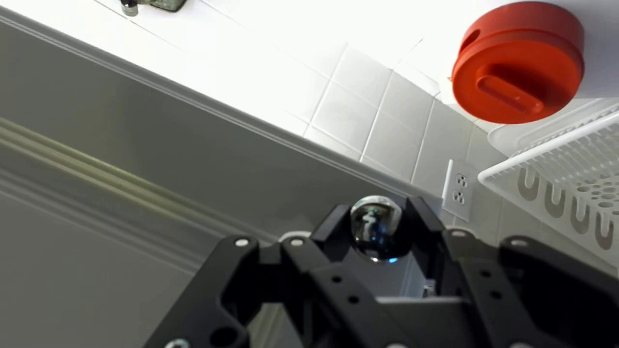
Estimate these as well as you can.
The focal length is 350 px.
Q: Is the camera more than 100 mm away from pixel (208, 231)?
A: yes
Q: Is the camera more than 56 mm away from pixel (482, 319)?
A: yes
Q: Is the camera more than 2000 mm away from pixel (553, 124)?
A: no
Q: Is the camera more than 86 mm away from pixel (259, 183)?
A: yes
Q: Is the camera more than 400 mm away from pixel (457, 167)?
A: yes
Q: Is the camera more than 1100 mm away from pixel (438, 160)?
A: no
